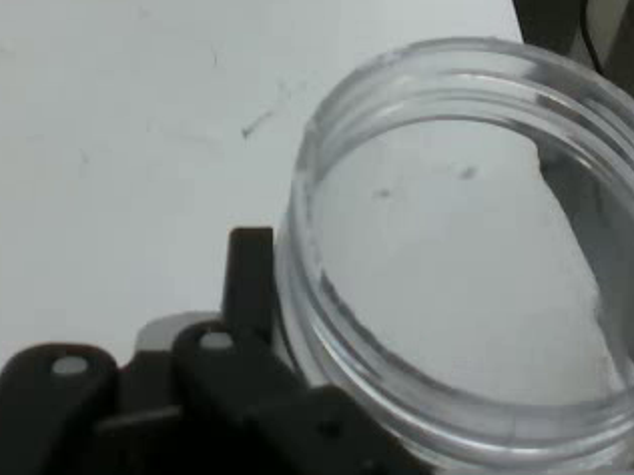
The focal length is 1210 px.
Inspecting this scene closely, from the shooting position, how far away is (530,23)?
4.996 feet

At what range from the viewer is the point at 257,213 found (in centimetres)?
53.3

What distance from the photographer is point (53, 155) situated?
539 millimetres

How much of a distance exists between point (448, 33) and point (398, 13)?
2.9 centimetres

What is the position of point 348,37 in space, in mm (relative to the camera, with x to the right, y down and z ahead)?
(16, -104, 622)

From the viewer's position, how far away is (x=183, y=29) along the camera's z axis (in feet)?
2.00

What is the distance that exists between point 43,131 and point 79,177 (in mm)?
34

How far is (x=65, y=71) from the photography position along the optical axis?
0.57 metres

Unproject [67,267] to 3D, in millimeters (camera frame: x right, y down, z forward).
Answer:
(-103, 13, 499)

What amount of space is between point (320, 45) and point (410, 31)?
51 millimetres

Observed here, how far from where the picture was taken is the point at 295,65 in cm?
60.2

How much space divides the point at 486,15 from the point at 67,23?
0.731 ft

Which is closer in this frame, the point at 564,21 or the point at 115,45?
the point at 115,45

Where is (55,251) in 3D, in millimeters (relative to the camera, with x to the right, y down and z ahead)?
(-109, 6, 503)

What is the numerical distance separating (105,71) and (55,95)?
2.9 cm

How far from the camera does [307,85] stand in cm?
59.4

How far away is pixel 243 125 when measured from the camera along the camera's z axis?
0.57m

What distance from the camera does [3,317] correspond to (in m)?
0.48

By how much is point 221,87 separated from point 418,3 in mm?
131
